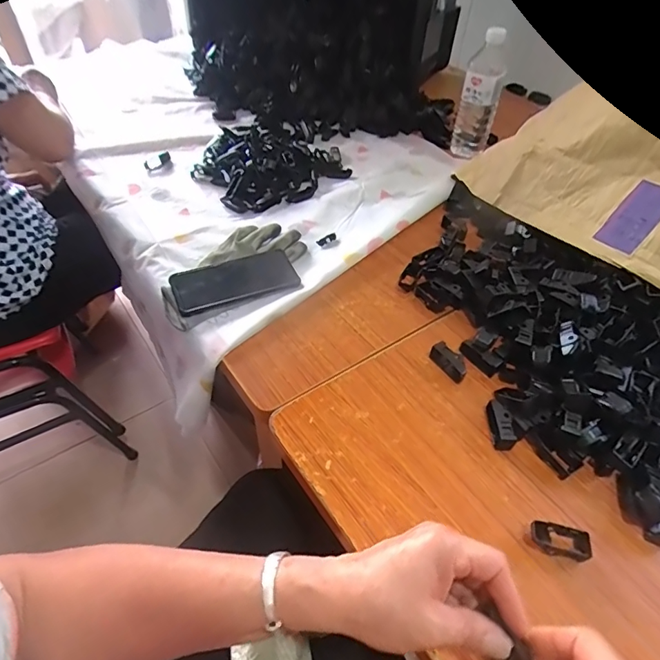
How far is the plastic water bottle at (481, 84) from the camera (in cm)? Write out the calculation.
Edges: (495, 26), (467, 158)
Real size across the view ≈ 23.9 cm
Apparent size = √((495 − 467)² + (158 − 26)²) = 135 px
Focal length ≈ 450 px
Depth = focal length × real size / apparent size = 450 × 23.9 / 135 = 79.7 cm
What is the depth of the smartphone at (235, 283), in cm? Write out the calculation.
Edges: (173, 296), (292, 264)
Real size across the view ≈ 16.5 cm
Apparent size = √((292 − 173)² + (296 − 264)²) = 123 px
Depth = focal length × real size / apparent size = 450 × 16.5 / 123 = 60.4 cm
